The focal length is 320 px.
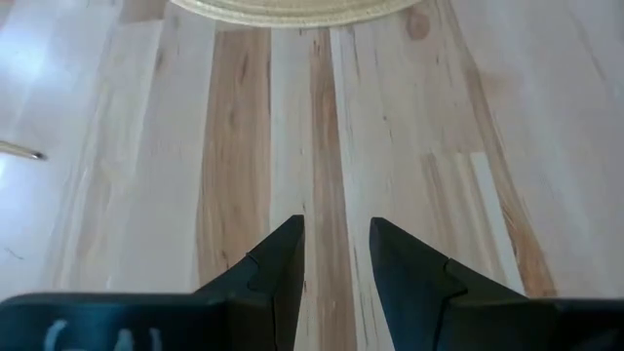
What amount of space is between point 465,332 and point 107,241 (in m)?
0.197

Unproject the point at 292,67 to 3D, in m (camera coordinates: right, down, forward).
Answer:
(-0.016, -0.080, 0.226)

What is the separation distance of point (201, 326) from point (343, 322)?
5.52 inches

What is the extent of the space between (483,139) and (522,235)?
61 mm

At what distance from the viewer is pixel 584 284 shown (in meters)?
0.161

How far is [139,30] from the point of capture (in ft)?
0.819

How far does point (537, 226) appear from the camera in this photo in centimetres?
17.3

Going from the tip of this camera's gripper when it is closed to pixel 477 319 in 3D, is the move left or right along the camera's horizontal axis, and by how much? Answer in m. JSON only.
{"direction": "right", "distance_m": 0.016}

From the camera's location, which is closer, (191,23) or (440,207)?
(440,207)

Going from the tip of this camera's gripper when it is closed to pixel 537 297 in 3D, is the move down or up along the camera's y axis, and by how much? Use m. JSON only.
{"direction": "down", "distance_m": 0.041}

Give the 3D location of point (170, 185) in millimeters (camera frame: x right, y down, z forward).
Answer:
(-89, 4, 195)

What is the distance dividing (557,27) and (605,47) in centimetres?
3.3

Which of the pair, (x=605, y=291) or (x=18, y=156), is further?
(x=18, y=156)

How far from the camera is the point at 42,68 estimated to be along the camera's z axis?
0.239 metres

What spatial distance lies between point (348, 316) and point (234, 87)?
165mm

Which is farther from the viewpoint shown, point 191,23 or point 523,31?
point 191,23

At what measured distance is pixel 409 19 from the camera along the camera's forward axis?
238 mm

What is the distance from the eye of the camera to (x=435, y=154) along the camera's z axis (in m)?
0.193

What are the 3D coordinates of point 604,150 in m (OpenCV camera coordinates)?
(0.175, -0.017, 0.188)

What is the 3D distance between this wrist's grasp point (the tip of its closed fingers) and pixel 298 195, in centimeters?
8.1

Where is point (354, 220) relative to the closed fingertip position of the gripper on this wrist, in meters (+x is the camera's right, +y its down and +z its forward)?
(0.013, 0.005, 0.071)

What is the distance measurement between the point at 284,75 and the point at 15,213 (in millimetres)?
192

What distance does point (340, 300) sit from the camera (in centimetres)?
16.4

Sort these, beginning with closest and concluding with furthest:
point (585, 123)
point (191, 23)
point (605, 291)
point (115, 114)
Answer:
point (605, 291)
point (585, 123)
point (115, 114)
point (191, 23)

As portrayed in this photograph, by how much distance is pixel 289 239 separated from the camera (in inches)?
3.33

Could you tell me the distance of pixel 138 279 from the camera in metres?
0.174

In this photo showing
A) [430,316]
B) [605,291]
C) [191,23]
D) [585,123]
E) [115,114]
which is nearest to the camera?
[430,316]
